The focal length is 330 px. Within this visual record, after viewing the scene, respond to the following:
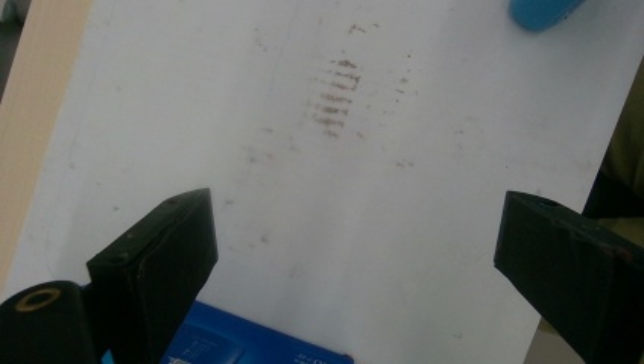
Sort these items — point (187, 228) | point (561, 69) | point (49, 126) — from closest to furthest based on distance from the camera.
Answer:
1. point (187, 228)
2. point (561, 69)
3. point (49, 126)

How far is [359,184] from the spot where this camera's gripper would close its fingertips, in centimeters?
19.5

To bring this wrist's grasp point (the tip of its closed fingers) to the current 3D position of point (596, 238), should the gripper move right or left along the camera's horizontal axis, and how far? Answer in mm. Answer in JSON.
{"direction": "right", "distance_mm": 42}

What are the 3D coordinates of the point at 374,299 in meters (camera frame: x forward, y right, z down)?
(0.307, 0.048, 0.109)

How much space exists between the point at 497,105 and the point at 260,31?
0.23m

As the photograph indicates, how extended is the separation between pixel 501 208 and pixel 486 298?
8.3 centimetres

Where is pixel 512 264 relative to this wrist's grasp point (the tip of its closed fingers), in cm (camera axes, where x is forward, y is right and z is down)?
(-2.9, 4.0, 1.4)

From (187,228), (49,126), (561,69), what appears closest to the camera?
(187,228)

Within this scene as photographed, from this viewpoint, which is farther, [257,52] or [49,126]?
[49,126]

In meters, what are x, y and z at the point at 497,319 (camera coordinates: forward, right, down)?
(0.297, 0.158, 0.124)

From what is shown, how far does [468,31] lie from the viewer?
0.970 feet

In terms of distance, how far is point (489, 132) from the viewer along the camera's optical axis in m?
0.29

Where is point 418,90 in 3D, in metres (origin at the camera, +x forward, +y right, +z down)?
(0.301, 0.087, -0.084)

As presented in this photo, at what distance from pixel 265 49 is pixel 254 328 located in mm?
265

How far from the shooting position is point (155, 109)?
12.82 inches

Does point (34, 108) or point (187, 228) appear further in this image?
point (34, 108)

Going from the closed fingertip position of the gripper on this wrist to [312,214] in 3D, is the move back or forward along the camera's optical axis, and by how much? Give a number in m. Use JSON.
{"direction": "forward", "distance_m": 0.198}

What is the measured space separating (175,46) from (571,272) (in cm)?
35.6

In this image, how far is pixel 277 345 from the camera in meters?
0.29

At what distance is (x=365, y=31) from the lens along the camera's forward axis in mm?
305

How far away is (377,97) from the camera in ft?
1.00

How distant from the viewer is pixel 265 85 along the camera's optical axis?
0.31 m

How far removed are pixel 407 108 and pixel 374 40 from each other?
7.1cm

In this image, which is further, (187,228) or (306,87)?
(306,87)

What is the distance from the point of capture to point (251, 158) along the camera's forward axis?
317mm

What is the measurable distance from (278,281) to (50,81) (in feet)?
1.02

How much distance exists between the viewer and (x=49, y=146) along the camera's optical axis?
0.34m
